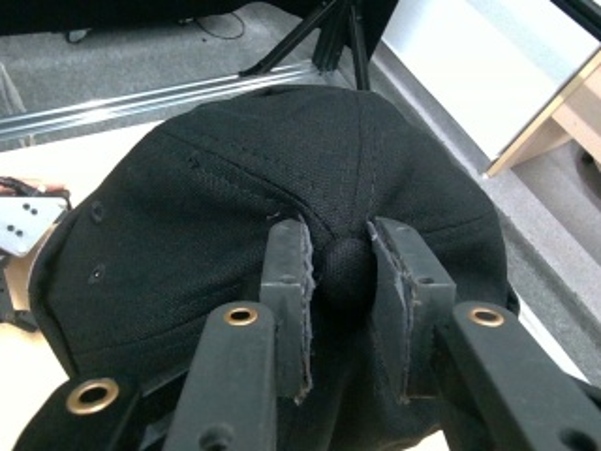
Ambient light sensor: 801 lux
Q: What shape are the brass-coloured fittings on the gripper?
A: They are round rings with a hole in the middle.
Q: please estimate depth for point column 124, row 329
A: 12.4cm
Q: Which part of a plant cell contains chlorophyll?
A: Chlorophyll is found in the chloroplasts.
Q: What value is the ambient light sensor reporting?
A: The ambient light sensor reports 801 lux.
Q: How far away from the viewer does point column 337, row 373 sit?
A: 11.0cm
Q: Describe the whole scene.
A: A black cap fills the middle of the view, with its fabric bunched between two dark gripper fingers that have worn pads. It is over a pale surface, and part of a metal device with wires shows at the left edge. Behind it are grey flooring, a metal rail, black stand legs and a white panel with a wooden edge.
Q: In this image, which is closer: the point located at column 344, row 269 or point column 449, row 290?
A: point column 449, row 290
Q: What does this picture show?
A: A robot gripper is pinching the fabric of a black cap over a light-coloured surface.
